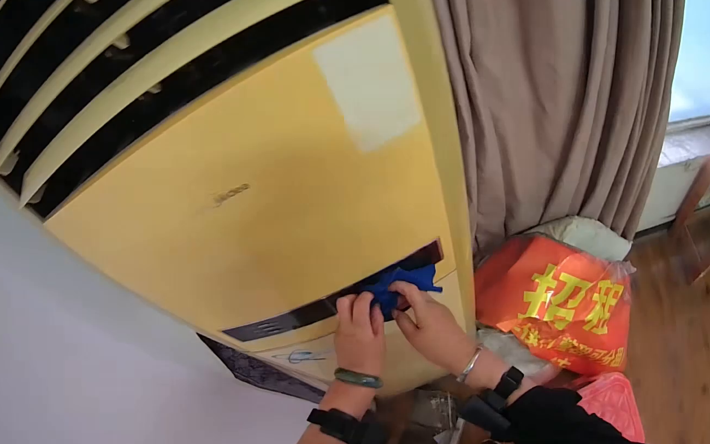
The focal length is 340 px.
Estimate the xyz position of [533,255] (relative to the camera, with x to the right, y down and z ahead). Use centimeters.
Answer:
(46.9, 9.6, 79.4)

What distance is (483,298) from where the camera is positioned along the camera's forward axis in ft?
2.900

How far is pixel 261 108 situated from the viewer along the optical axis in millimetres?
235

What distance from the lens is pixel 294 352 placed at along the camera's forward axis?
0.598m

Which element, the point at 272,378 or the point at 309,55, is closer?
the point at 309,55

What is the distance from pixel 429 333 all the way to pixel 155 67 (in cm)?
42.8

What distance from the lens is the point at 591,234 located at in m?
0.909

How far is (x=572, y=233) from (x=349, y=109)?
0.942 m

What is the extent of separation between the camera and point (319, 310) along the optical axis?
50.1 centimetres

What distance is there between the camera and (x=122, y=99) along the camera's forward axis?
196 mm

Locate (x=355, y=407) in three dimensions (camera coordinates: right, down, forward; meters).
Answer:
(0.000, 0.239, 0.384)

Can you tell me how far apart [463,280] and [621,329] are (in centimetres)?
73.3

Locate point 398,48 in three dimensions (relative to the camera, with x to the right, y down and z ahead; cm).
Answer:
(3.4, -13.3, 23.3)

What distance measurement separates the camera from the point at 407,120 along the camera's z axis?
0.288 metres

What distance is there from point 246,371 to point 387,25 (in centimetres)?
78.1

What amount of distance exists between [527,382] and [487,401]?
66 millimetres

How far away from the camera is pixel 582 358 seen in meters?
0.877

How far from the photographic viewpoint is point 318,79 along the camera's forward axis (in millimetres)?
229

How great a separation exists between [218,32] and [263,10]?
0.035 m
